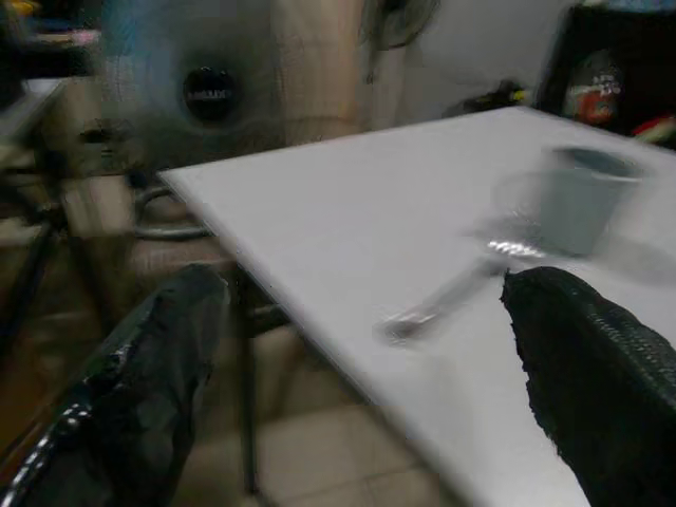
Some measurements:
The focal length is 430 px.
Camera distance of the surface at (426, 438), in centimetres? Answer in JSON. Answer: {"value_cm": 23.0}
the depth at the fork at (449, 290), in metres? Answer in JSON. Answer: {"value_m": 0.334}
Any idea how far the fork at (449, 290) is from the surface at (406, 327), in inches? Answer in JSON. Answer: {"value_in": 2.2}
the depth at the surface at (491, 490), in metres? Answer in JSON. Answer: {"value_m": 0.204}
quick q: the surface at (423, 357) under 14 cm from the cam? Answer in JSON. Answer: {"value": false}
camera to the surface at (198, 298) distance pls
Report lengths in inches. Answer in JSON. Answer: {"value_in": 3.4}
